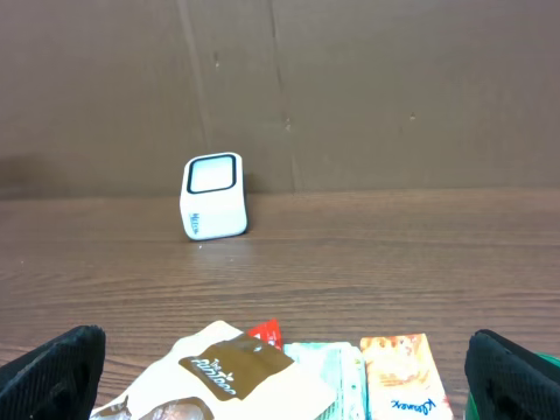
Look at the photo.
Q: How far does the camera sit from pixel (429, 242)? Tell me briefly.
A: Somewhere near 0.457 meters.
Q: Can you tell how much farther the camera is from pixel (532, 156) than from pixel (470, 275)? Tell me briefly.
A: I'd say 0.140 meters.
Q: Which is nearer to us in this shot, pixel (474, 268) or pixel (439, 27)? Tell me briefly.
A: Pixel (474, 268), I think.
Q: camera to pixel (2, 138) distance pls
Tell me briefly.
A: Maybe 0.789 meters.
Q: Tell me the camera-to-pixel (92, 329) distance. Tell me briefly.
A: 0.093 meters or so.
